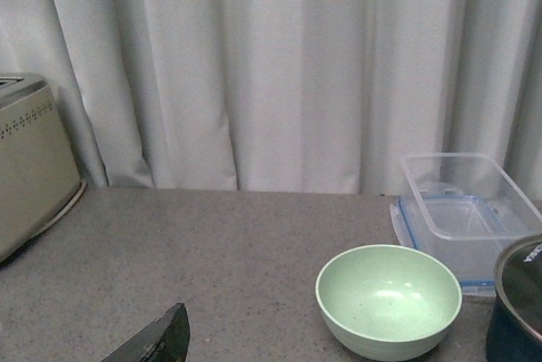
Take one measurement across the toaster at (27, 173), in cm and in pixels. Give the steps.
Actual size ~ 23.0 cm
Edges: (27, 74), (27, 240)
Size in pixels = 240 - 74 = 166 px
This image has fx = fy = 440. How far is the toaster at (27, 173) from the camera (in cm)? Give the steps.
Depth = focal length * actual size / size in pixels = 440 * 23.0 / 166 = 61.0 cm
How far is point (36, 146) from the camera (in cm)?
59.3
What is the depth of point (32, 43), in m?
0.603
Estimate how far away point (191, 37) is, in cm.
58.0
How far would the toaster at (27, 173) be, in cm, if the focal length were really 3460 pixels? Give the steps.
Depth = focal length * actual size / size in pixels = 3460 * 23.0 / 166 = 479.4 cm
